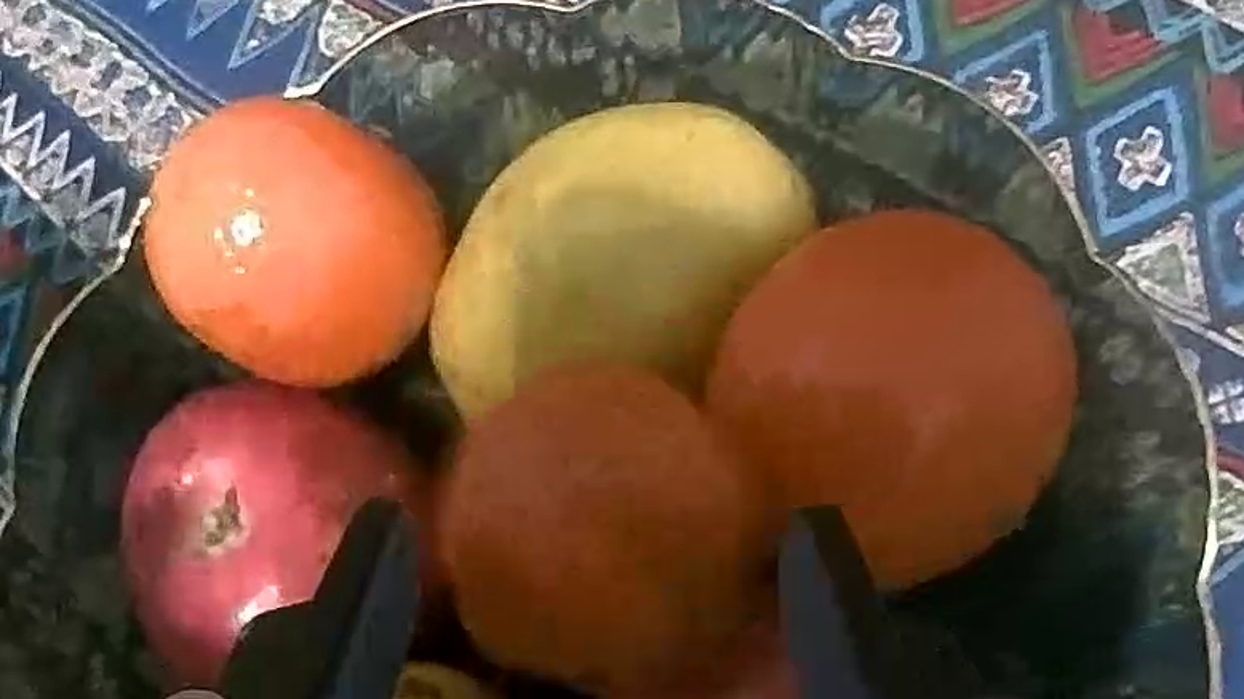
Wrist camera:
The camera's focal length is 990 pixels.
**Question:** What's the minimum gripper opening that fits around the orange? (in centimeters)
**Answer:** ~5.0 cm

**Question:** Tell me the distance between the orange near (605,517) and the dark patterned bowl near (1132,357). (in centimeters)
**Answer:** ~9.4 cm

